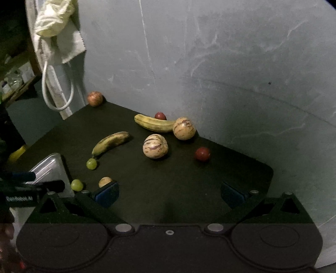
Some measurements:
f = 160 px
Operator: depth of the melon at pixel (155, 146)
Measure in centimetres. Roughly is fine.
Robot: Somewhere near 30 cm.
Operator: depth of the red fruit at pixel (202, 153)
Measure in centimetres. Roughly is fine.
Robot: Somewhere near 30 cm.
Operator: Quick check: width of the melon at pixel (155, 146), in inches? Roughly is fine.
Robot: About 2 in, judging by the image.
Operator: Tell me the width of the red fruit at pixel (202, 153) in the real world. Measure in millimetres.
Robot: Best guess: 31 mm.
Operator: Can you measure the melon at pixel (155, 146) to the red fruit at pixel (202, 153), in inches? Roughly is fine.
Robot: About 4 in, straight-line.
